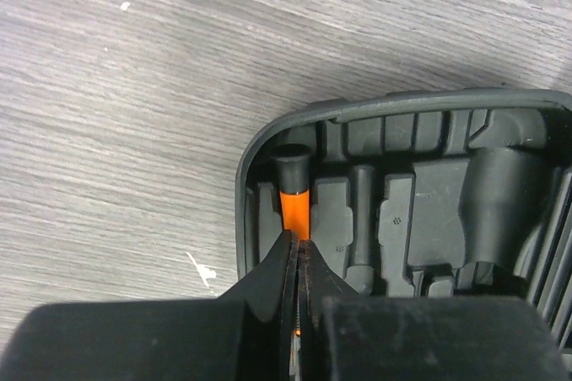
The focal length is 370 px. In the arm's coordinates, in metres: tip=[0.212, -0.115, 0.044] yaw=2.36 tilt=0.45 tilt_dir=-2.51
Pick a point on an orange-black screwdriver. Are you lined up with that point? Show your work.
Orange-black screwdriver: pixel (290, 155)
Where the gripper would land: (292, 209)
Gap right in the picture ≈ -0.002 m
Gap up in the picture ≈ 0.037 m
Picture right, in the arm's axes = (cos(yaw), sin(yaw)) = (cos(2.36), sin(2.36)) = (-0.710, 0.704)
Picture up, in the arm's axes = (-sin(yaw), cos(yaw)) = (-0.704, -0.710)
Move = gap right · picture right + gap up · picture up = -0.002 · (-0.710, 0.704) + 0.037 · (-0.704, -0.710) = (-0.025, -0.028) m
Goal = tip + move = (0.212, -0.115) + (-0.025, -0.028) = (0.187, -0.143) m
Distance to move = √((-0.025)² + (-0.028)²) = 0.038 m
Lined up (within 0.02 m)? 0.038 ≥ 0.02, so no
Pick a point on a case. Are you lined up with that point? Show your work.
Case: pixel (479, 198)
Where the gripper would land: (292, 209)
Gap right in the picture ≈ 0.086 m
Gap up in the picture ≈ 0.010 m
Picture right, in the arm's axes = (cos(yaw), sin(yaw)) = (cos(2.36), sin(2.36)) = (-0.710, 0.704)
Picture up, in the arm's axes = (-sin(yaw), cos(yaw)) = (-0.704, -0.710)
Move = gap right · picture right + gap up · picture up = 0.086 · (-0.710, 0.704) + 0.010 · (-0.704, -0.710) = (-0.068, 0.053) m
Goal = tip + move = (0.212, -0.115) + (-0.068, 0.053) = (0.144, -0.062) m
Distance to move = √((-0.068)² + 0.053²) = 0.086 m
Lined up (within 0.02 m)? 0.086 ≥ 0.02, so no
